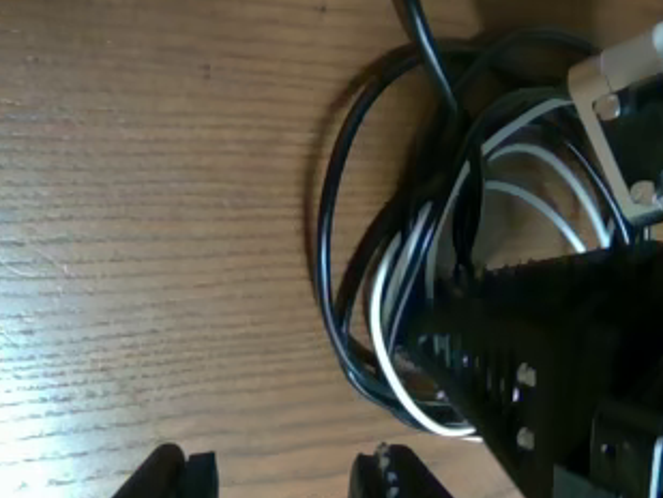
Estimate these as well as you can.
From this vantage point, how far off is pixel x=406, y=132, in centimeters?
22.5 cm

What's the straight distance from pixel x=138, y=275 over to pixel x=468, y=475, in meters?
0.178 m

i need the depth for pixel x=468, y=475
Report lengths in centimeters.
29.8 cm

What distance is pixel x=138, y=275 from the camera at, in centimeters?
19.0 cm

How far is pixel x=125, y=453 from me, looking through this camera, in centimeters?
20.6 cm

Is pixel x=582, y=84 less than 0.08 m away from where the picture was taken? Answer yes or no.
No

